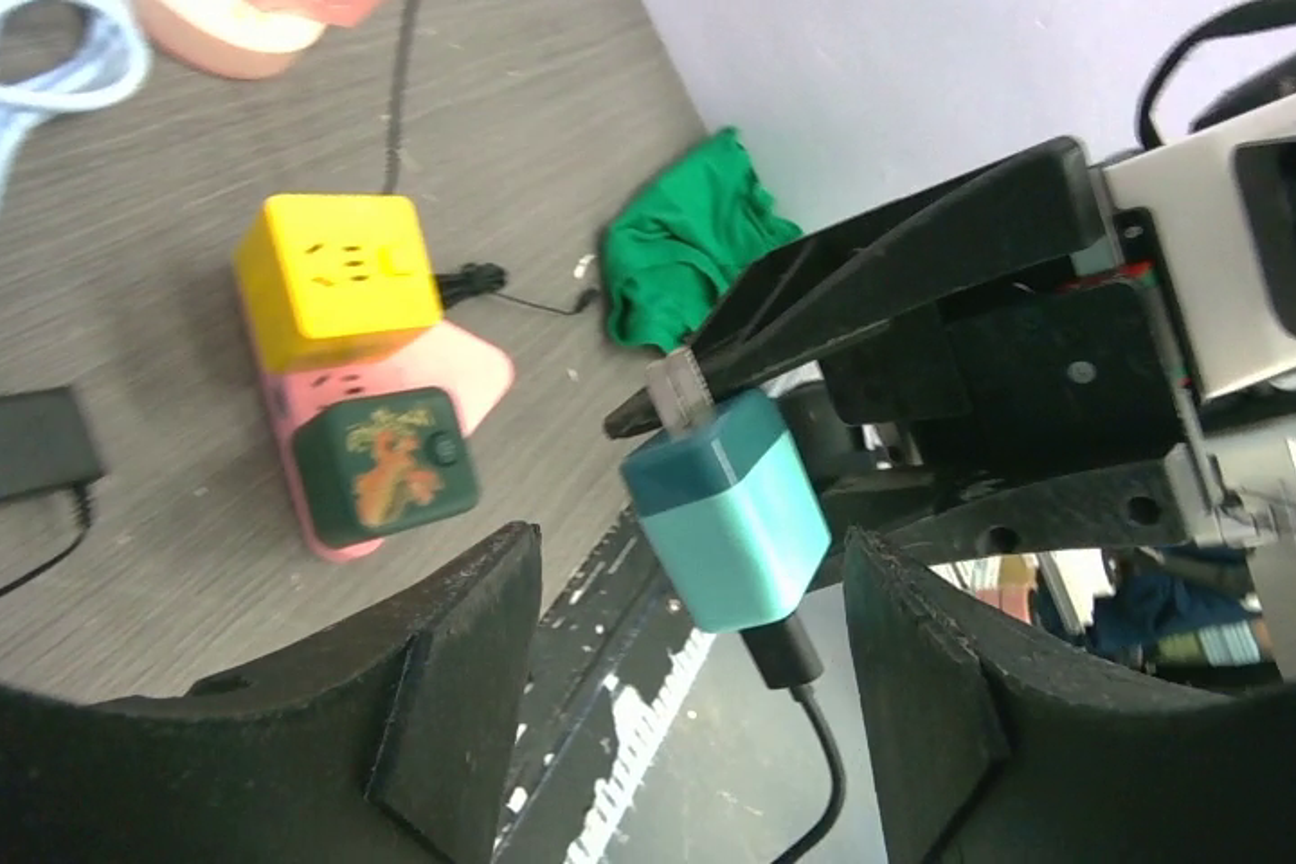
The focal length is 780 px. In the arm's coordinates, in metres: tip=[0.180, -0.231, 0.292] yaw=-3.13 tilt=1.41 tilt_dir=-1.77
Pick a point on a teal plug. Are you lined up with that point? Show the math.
Teal plug: pixel (715, 476)
Going straight down, the gripper lands at: (153, 666)
Error right in the image ≈ 0.007 m
Error up in the image ≈ 0.013 m
Image right, in the arm's axes = (cos(yaw), sin(yaw)) = (cos(-3.13), sin(-3.13)) = (-1.000, -0.012)
Image up, in the arm's axes = (-sin(yaw), cos(yaw)) = (0.012, -1.000)
Move = error right * image right + error up * image up = 0.007 * (-1.000, -0.012) + 0.013 * (0.012, -1.000) = (-0.007, -0.013) m
New position = tip + move = (0.180, -0.231) + (-0.007, -0.013) = (0.173, -0.244) m
Distance to move = sqrt((-0.007)^2 + (-0.013)^2) = 0.015 m
Lined up (within 0.02 m)? 0.015 < 0.02, so yes
